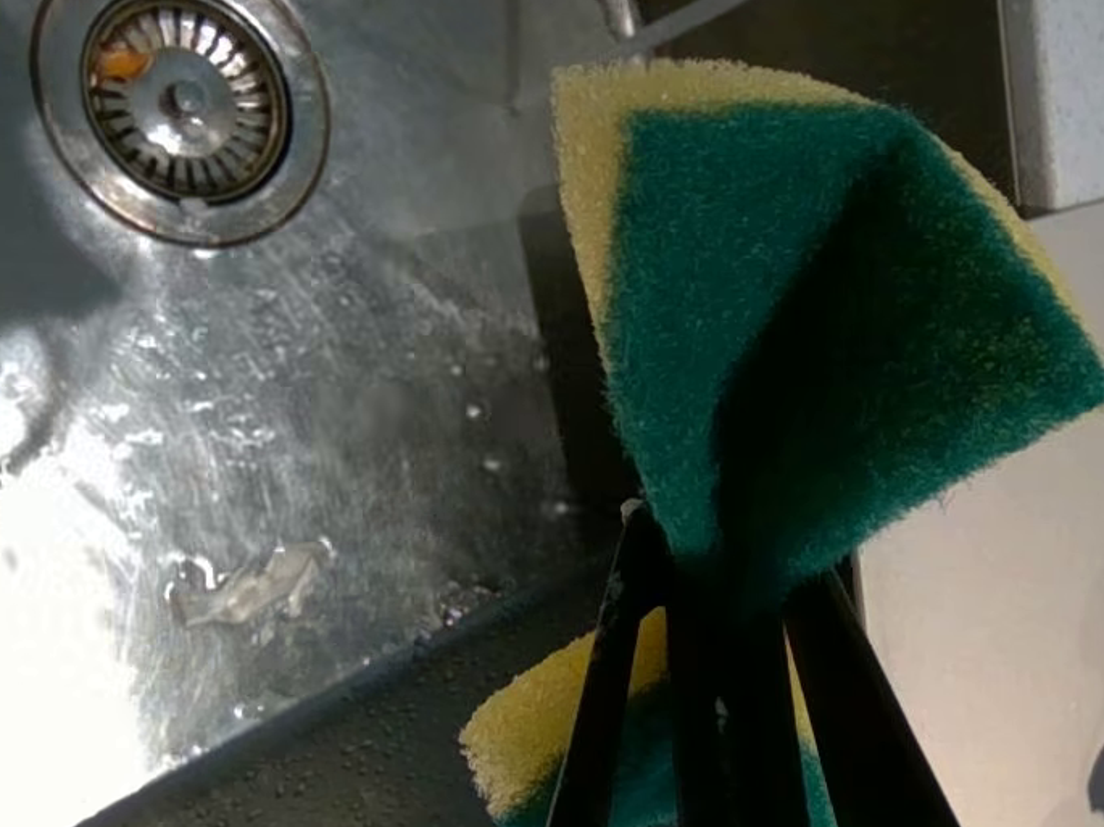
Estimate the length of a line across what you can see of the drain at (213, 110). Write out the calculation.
True size ≈ 11.1 cm
Edges: (42, 110), (324, 110)
Apparent size = 324 − 42 = 282 px
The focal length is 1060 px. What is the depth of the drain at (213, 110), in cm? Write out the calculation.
Depth = focal length × true size ÷ apparent size = 1060 × 11.1 ÷ 282 = 41.7 cm
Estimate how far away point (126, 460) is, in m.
0.431
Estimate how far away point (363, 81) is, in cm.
47.1
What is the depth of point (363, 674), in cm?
50.6
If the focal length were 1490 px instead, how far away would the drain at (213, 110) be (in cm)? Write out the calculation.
Depth = focal length × true size ÷ apparent size = 1490 × 11.1 ÷ 282 = 58.6 cm
